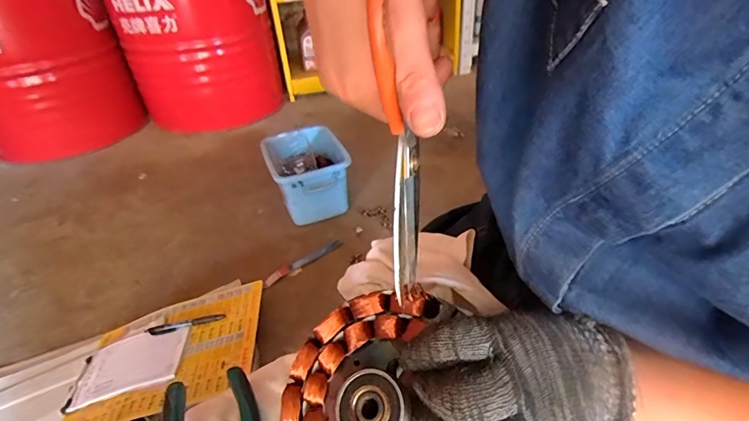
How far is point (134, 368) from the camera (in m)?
0.659
